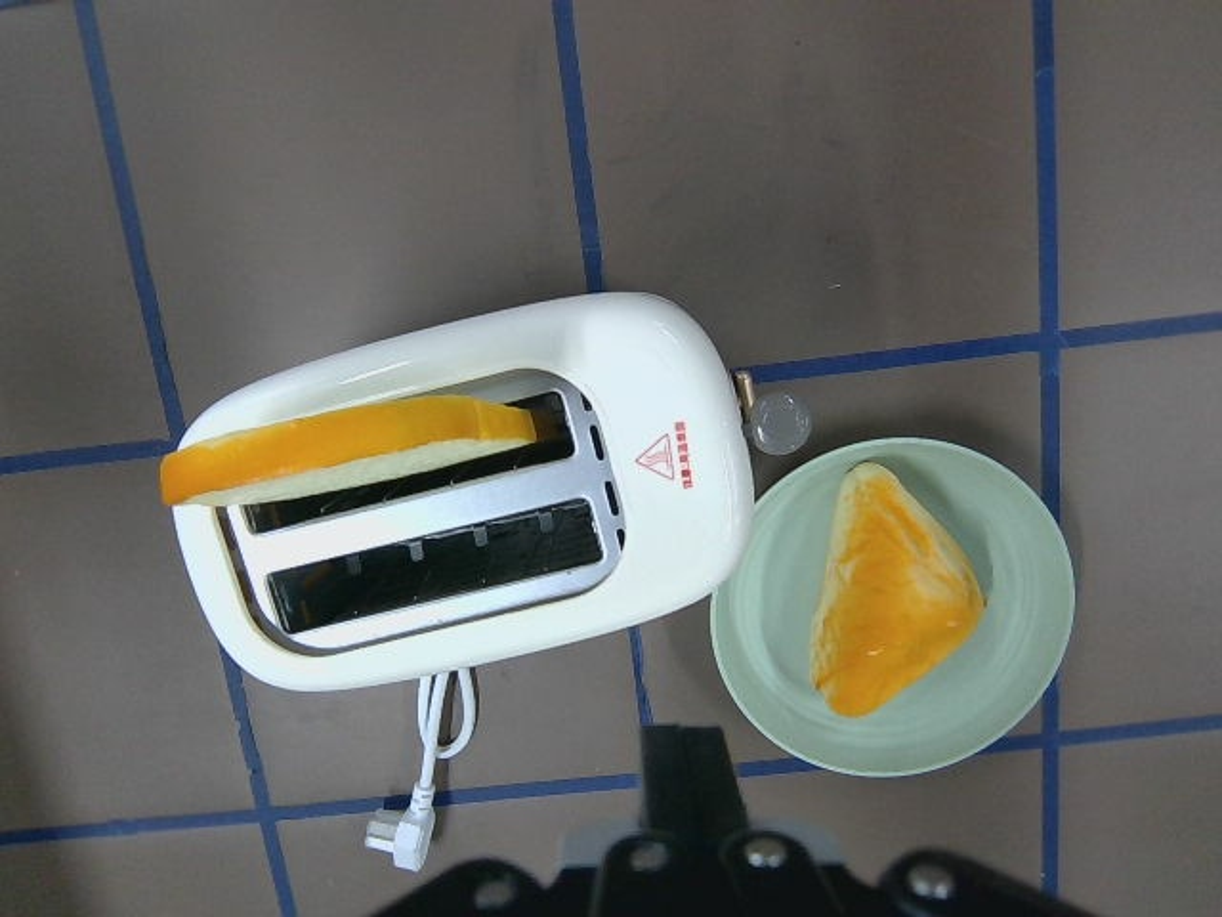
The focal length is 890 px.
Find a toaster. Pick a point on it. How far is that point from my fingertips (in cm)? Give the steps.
Where the fingertips would meet: pixel (680, 778), depth: about 16.0 cm
Toaster: pixel (583, 533), depth: about 35.3 cm
Ahead = object depth - fingertip depth = 35.3 - 16.0 = 19.3 cm
Right of the fingertips: about -2.4 cm
Down from the fingertips: about -2.8 cm
Total distance = sqrt(ahead^2 + right^2 + down^2) = sqrt(19.3^2 + (-2.4)^2 + (-2.8)^2) = 19.6 cm
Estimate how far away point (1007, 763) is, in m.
0.533
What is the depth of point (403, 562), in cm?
38.9
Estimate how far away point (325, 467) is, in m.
0.259
